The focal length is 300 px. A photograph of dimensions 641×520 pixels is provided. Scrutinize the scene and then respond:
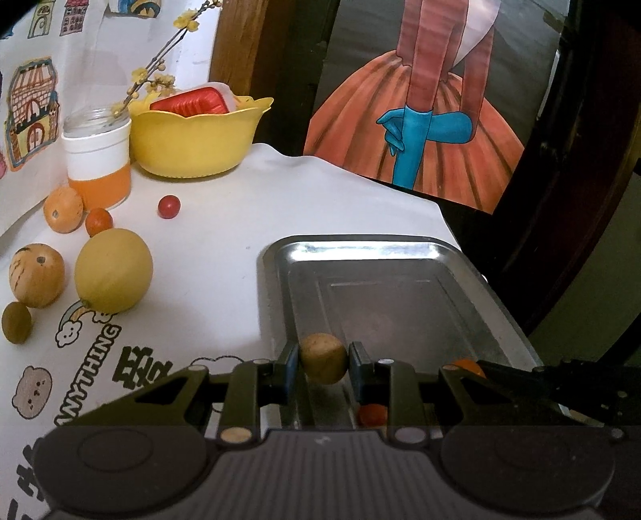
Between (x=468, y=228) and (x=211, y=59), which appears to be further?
(x=468, y=228)

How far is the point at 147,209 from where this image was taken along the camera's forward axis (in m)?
0.278

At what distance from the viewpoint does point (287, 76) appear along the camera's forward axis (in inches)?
22.63

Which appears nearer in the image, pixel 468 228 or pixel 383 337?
pixel 383 337

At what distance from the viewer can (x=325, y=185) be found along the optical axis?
0.414 meters

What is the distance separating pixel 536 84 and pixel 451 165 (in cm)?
38.3

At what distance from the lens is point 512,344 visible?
0.209m

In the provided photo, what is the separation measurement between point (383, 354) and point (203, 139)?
0.943 ft

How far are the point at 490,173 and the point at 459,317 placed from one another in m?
0.687

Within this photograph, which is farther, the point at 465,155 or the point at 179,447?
the point at 465,155

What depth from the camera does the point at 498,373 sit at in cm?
15.6

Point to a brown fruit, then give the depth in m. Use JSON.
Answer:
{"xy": [323, 359], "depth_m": 0.143}

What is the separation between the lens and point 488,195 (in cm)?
76.4

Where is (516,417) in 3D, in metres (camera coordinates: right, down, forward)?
(0.048, 0.035, 0.057)

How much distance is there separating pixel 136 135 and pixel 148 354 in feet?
0.872

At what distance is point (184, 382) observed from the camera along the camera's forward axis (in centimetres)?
8.9

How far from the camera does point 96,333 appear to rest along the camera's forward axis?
0.157 meters

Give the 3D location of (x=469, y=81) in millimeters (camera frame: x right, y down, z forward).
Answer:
(365, -493, 554)
